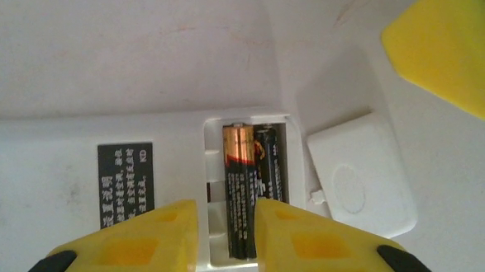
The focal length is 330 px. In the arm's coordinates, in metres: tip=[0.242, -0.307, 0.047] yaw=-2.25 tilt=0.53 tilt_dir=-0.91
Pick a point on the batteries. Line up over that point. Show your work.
Batteries: pixel (253, 186)
Going straight down, the gripper lands at: (221, 203)
Error right in the image ≈ 0.010 m
Error up in the image ≈ 0.005 m
Image right, in the arm's axes = (cos(yaw), sin(yaw)) = (cos(-2.25), sin(-2.25)) = (-0.628, -0.778)
Image up, in the arm's axes = (-sin(yaw), cos(yaw)) = (0.778, -0.628)
Move = error right · image right + error up · image up = 0.010 · (-0.628, -0.778) + 0.005 · (0.778, -0.628) = (-0.002, -0.011) m
New position = tip + move = (0.242, -0.307) + (-0.002, -0.011) = (0.240, -0.318) m
Length of the move = √((-0.002)² + (-0.011)²) = 0.011 m
Lined up before moving (within 0.02 m)? 0.011 < 0.02, so yes
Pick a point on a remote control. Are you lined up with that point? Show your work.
Remote control: pixel (56, 186)
Going straight down, the gripper lands at: (221, 203)
Error right in the image ≈ -0.052 m
Error up in the image ≈ 0.007 m
Image right, in the arm's axes = (cos(yaw), sin(yaw)) = (cos(-2.25), sin(-2.25)) = (-0.628, -0.778)
Image up, in the arm's axes = (-sin(yaw), cos(yaw)) = (0.778, -0.628)
Move = error right · image right + error up · image up = -0.052 · (-0.628, -0.778) + 0.007 · (0.778, -0.628) = (0.038, 0.036) m
New position = tip + move = (0.242, -0.307) + (0.038, 0.036) = (0.280, -0.271) m
Length of the move = √(0.038² + 0.036²) = 0.052 m
Lined up (within 0.02 m)? 0.052 ≥ 0.02, so no
